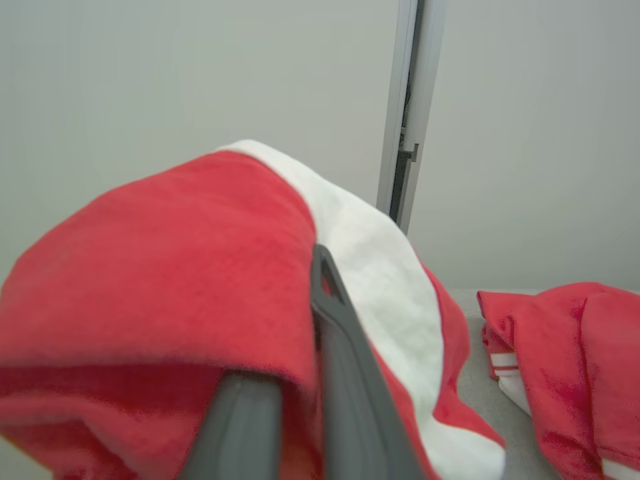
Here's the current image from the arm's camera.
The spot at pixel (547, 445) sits 21 centimeters from the camera.
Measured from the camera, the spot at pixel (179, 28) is 49 centimeters away.
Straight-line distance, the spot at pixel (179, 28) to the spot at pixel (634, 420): 67 centimeters.
